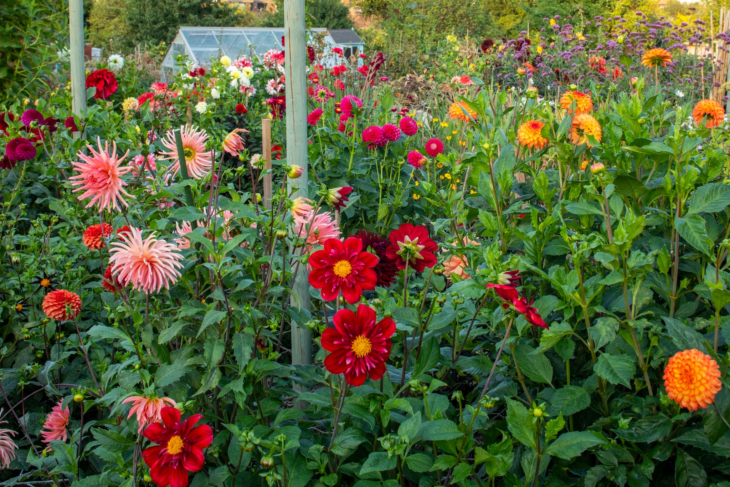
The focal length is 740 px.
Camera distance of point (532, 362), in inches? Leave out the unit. 47.1
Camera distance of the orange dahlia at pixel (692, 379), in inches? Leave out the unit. 38.0
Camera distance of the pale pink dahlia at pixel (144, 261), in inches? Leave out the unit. 45.2
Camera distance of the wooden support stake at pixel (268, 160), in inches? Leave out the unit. 61.7
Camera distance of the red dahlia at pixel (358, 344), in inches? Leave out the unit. 40.2
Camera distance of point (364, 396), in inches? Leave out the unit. 47.0
